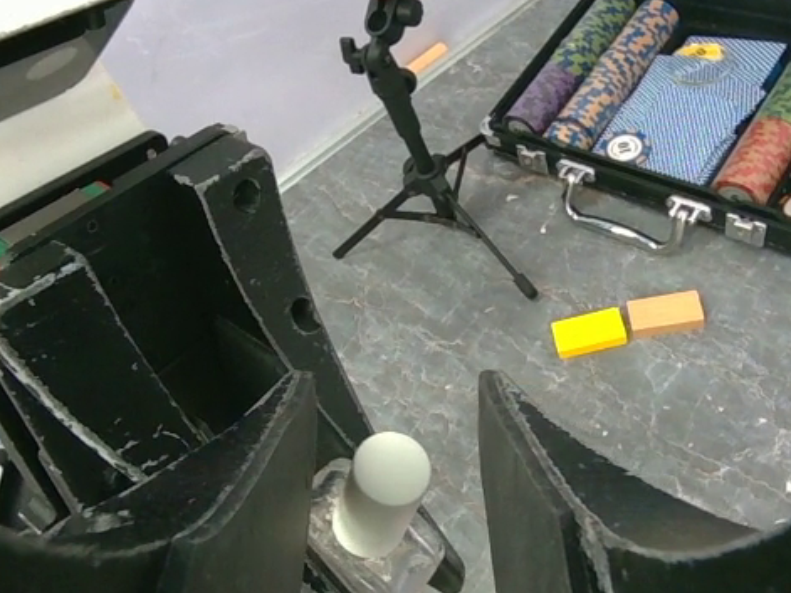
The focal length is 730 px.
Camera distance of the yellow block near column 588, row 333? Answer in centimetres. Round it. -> approximately 53 cm
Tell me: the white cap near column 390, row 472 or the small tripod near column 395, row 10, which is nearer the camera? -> the white cap
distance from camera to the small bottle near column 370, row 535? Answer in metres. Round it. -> approximately 0.15 m
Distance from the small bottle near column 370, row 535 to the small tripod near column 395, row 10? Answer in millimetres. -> approximately 402 mm
